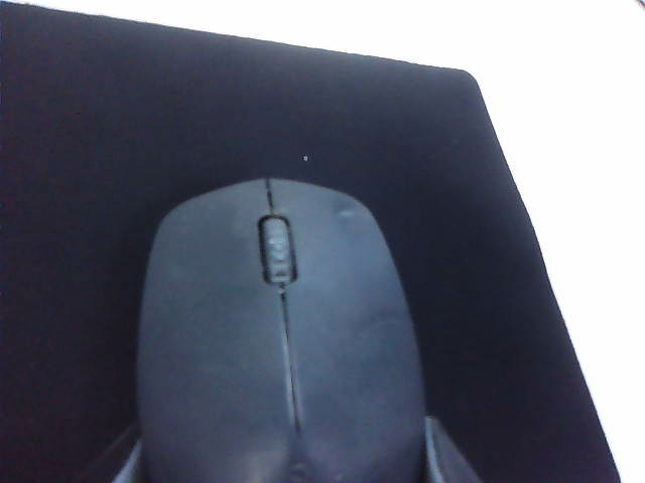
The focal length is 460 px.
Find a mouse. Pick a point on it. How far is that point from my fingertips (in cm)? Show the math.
Where the fingertips would meet: pixel (286, 425), depth ≈ 9.5 cm
Mouse: pixel (277, 343), depth ≈ 9.1 cm
Ahead = object depth - fingertip depth = 9.1 - 9.5 = -0.4 cm
Right of the fingertips ≈ -0.1 cm
Down from the fingertips ≈ -1.8 cm
Straight-line distance = √(ahead² + right² + down²) = √((-0.4)² + (-0.1)² + (-1.8)²) = 1.8 cm
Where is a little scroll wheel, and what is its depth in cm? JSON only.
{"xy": [277, 249], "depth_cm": 10.3}
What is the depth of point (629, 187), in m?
0.222
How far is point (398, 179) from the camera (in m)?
0.166
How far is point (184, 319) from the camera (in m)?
0.095
